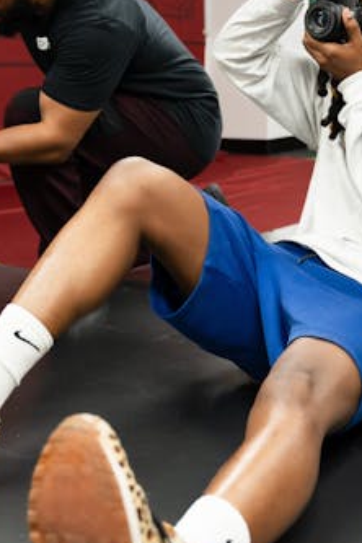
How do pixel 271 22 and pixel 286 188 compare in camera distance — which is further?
pixel 286 188

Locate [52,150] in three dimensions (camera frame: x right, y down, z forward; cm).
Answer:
(-31, -29, 211)

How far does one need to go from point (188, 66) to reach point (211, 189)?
452mm

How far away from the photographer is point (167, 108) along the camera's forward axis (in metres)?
2.29

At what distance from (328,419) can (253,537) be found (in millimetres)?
235

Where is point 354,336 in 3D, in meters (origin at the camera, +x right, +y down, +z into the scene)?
(0.24, 0.09, 1.23)

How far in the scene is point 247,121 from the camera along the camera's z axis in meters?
5.71

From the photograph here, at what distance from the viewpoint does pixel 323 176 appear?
59.0 inches

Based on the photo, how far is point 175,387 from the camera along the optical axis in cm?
167

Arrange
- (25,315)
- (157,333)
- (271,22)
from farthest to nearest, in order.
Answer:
(157,333)
(271,22)
(25,315)

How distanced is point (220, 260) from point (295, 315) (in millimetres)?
143

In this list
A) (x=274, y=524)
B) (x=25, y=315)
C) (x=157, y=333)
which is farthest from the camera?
(x=157, y=333)

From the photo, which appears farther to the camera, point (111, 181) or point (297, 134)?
point (297, 134)

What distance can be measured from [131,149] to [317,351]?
119 cm

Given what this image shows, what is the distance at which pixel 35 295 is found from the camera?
1224 mm

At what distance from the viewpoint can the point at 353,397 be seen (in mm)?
1201

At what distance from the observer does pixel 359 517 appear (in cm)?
119

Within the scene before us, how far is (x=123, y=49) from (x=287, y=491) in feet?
4.52

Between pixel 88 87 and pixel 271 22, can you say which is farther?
pixel 88 87

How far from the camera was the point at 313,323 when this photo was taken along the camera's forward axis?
1.24 m

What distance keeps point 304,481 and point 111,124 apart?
1.39m

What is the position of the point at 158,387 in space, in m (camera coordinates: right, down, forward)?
(-0.04, 0.21, 1.67)

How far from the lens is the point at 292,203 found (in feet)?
12.0
